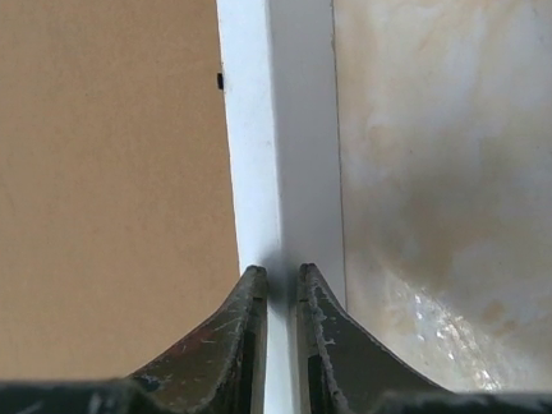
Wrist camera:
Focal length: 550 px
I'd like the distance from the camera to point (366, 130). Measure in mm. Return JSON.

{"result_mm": 148}

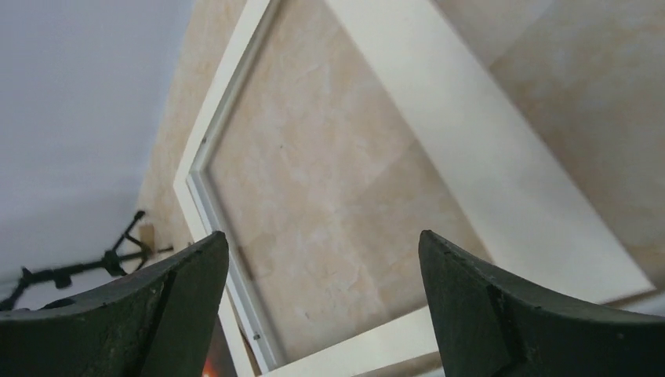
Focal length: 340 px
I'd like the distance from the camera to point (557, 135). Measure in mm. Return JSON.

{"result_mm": 160}

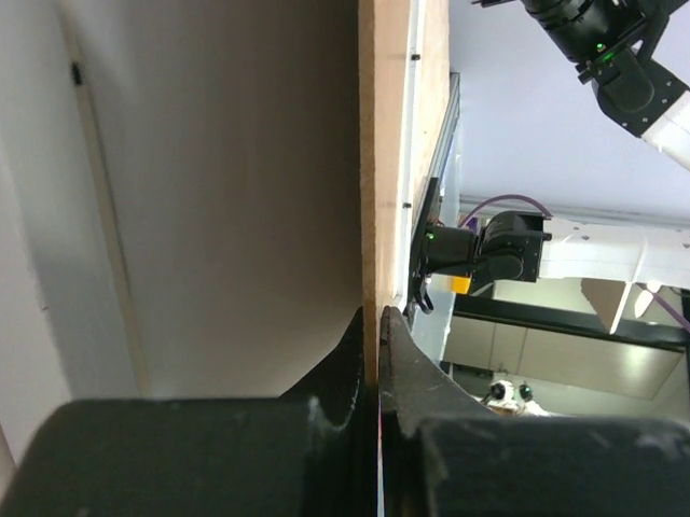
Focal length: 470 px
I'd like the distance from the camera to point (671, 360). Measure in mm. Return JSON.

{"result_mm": 3954}

